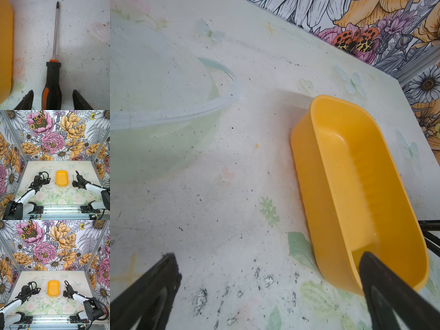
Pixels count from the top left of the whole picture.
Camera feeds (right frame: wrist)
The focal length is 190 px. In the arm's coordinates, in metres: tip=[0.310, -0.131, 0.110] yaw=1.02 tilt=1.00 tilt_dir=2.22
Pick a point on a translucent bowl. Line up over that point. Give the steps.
Translucent bowl: pixel (127, 118)
Going straight down, the gripper lands at: (219, 260)
Error right in the picture ≈ -0.105 m
Error up in the picture ≈ 0.119 m
Picture right, in the arm's axes = (cos(yaw), sin(yaw)) = (cos(1.02), sin(1.02)) = (0.523, 0.852)
Picture up, in the arm's axes = (-sin(yaw), cos(yaw)) = (-0.852, 0.523)
Move = error right × picture right + error up × picture up = -0.105 × (0.523, 0.852) + 0.119 × (-0.852, 0.523) = (-0.156, -0.027) m
Target = tip + move = (0.310, -0.131) + (-0.156, -0.027) = (0.154, -0.158) m
Length of the move = √((-0.156)² + (-0.027)²) = 0.158 m
Already lined up (within 0.02 m)? 0.158 ≥ 0.02, so no
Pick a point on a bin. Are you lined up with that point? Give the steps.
Bin: pixel (355, 186)
Going straight down, the gripper lands at: (219, 260)
Error right in the picture ≈ 0.230 m
Error up in the picture ≈ 0.106 m
Picture right, in the arm's axes = (cos(yaw), sin(yaw)) = (cos(1.02), sin(1.02)) = (0.523, 0.852)
Picture up, in the arm's axes = (-sin(yaw), cos(yaw)) = (-0.852, 0.523)
Move = error right × picture right + error up × picture up = 0.230 × (0.523, 0.852) + 0.106 × (-0.852, 0.523) = (0.030, 0.251) m
Target = tip + move = (0.310, -0.131) + (0.030, 0.251) = (0.340, 0.120) m
Length of the move = √(0.030² + 0.251²) = 0.253 m
Lined up (within 0.02 m)? 0.253 ≥ 0.02, so no
